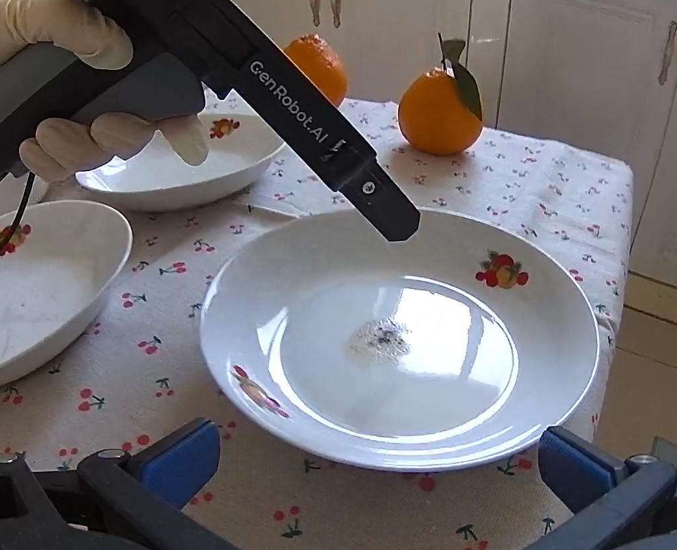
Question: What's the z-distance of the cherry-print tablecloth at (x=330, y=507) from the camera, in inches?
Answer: Looks like 6.7 inches.

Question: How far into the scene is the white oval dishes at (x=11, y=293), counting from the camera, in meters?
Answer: Approximately 0.276 meters.

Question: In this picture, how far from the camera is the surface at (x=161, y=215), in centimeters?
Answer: Around 36.1 centimeters.

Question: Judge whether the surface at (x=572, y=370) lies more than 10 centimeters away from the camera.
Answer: Yes

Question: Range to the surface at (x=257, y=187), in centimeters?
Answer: Estimated at 39.2 centimeters.

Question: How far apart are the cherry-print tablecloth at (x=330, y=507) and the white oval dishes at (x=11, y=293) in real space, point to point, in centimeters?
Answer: Just about 25.0 centimeters.

